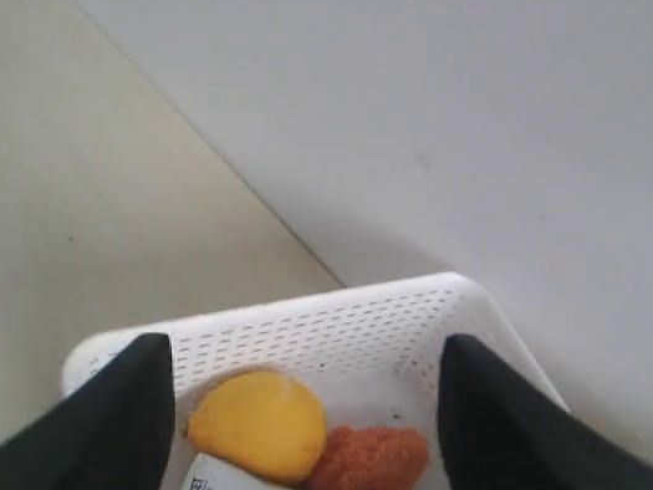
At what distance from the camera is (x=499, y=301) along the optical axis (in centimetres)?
33.9

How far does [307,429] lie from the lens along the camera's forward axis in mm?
303

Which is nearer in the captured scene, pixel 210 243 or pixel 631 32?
pixel 631 32

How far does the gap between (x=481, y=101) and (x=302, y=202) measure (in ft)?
0.529

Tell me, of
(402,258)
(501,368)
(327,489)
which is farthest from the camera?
(402,258)

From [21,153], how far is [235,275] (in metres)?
0.175

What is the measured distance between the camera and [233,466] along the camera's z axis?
0.279 metres

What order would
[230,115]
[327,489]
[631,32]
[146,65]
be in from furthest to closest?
1. [146,65]
2. [230,115]
3. [327,489]
4. [631,32]

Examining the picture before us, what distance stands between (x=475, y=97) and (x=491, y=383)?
8.98 inches

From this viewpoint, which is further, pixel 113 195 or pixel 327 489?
pixel 113 195

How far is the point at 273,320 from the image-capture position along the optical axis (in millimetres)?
299

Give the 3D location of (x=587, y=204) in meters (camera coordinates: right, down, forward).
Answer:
(0.118, -0.019, 0.283)

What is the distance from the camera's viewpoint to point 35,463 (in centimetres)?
7.3

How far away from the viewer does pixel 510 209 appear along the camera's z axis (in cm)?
31.2

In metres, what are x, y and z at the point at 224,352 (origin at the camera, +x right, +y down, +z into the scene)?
(-0.050, 0.053, 0.304)

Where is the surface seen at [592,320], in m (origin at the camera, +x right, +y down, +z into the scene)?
(0.128, 0.036, 0.305)

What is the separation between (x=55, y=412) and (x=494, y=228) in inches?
10.60

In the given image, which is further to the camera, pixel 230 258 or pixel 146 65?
pixel 146 65

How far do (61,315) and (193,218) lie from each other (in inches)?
4.47

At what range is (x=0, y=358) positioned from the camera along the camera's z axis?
0.326 meters

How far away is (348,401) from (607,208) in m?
0.180

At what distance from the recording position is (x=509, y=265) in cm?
32.6

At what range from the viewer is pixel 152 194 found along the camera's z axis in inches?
17.06
